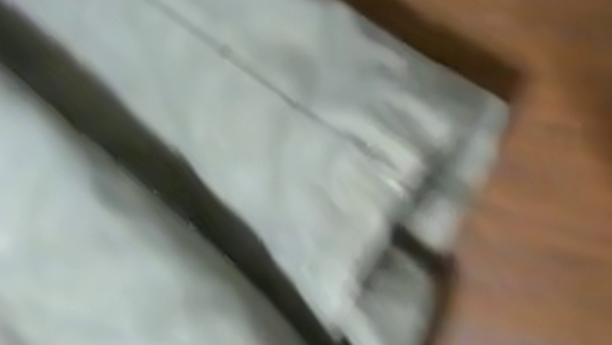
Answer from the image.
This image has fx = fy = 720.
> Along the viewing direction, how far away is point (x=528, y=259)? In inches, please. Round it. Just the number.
7
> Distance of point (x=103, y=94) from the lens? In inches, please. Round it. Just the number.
9
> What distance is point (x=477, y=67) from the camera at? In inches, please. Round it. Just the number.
7
